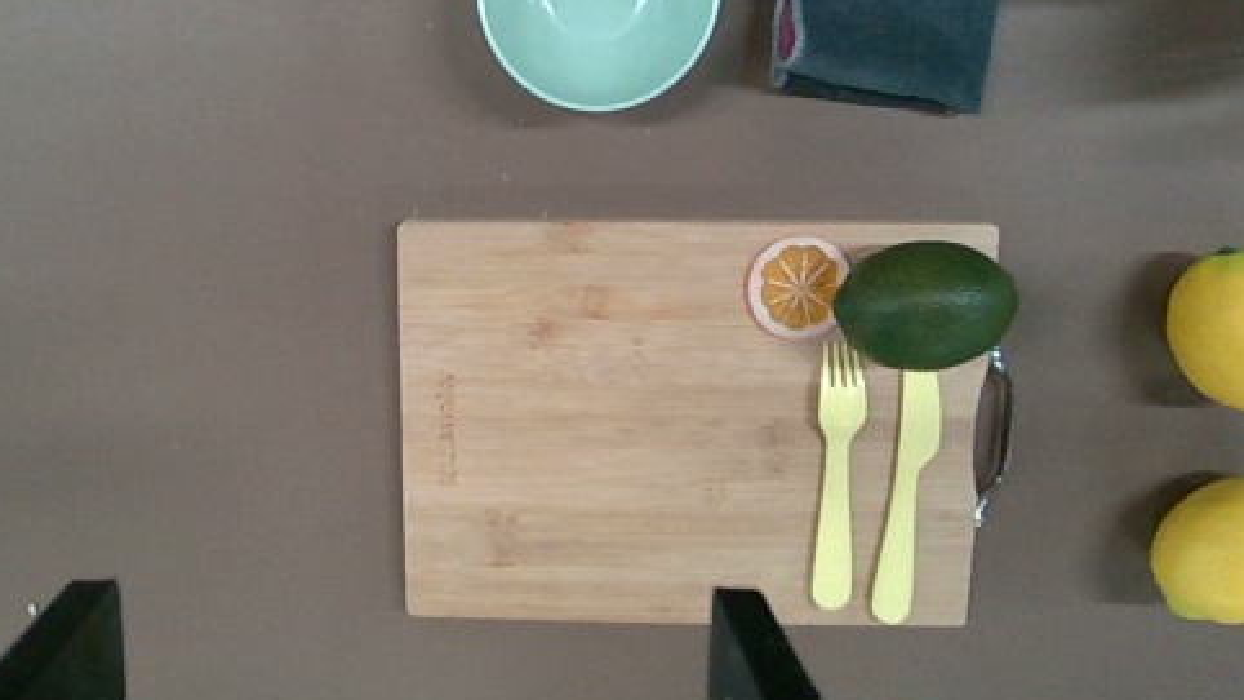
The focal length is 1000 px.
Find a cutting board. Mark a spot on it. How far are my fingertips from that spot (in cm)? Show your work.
Where the fingertips would meet: pixel (425, 611), depth ~ 16.4 cm
Cutting board: pixel (615, 396), depth ~ 56.9 cm
Forward = object depth - fingertip depth = 56.9 - 16.4 = 40.5 cm
Right of the fingertips ~ 8.1 cm
Down from the fingertips ~ 2.5 cm
Total distance = sqrt(forward**2 + right**2 + down**2) = sqrt(40.5**2 + 8.1**2 + 2.5**2) = 41.4 cm
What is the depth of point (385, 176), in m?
0.57
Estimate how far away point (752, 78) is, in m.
0.55
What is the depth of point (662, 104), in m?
0.56
